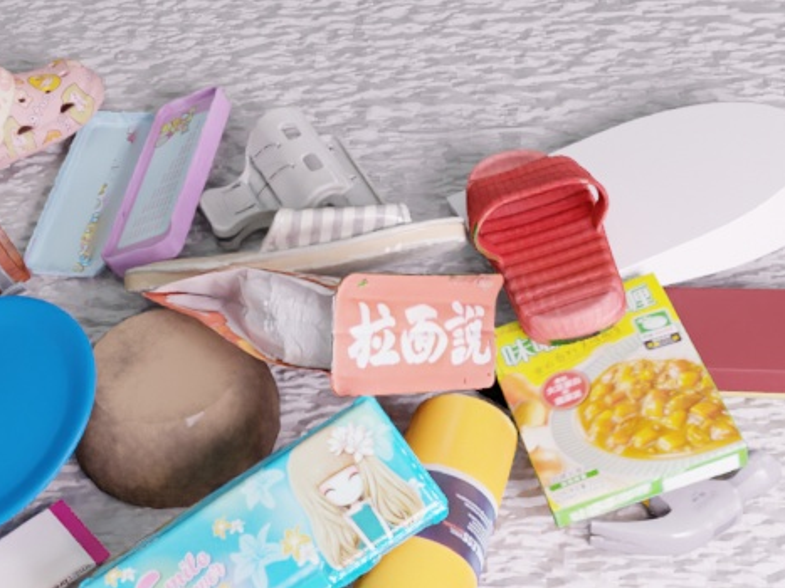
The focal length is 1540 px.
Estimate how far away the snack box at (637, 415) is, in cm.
106.7
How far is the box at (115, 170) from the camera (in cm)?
134.2
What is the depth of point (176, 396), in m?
1.114
